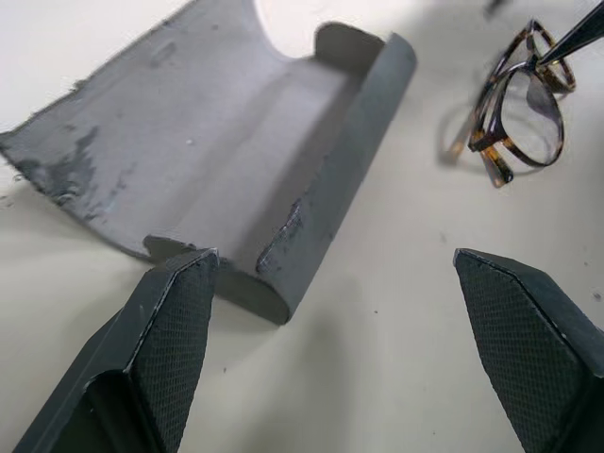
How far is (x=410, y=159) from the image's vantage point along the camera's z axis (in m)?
0.177

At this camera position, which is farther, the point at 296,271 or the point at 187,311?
the point at 296,271

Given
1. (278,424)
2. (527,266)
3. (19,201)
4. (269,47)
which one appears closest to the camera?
(527,266)

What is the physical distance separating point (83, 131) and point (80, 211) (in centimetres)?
3.2

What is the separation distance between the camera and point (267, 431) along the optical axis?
10.9 centimetres

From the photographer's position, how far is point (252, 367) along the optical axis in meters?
0.120

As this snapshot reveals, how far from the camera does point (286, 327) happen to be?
12.7cm

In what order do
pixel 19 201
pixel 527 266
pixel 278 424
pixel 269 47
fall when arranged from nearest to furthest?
pixel 527 266, pixel 278 424, pixel 19 201, pixel 269 47

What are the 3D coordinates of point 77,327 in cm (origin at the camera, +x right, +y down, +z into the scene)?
(-7.7, 3.4, 12.6)

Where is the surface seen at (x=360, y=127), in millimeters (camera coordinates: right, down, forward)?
(24, -41, 154)

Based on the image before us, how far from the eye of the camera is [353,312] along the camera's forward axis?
0.432 ft

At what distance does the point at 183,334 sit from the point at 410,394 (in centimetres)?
7.7

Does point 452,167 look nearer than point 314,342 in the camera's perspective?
No

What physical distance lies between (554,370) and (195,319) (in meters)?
0.071

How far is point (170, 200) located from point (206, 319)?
2.91 inches

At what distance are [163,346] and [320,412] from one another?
0.065 meters

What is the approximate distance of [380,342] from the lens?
4.95 inches

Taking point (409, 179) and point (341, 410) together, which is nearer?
point (341, 410)

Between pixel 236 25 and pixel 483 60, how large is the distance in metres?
0.149

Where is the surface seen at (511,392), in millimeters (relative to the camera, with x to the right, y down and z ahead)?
(43, 34, 76)

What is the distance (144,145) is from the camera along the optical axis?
16.4 cm

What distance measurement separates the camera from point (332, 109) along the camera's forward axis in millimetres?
190

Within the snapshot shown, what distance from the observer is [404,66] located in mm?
185
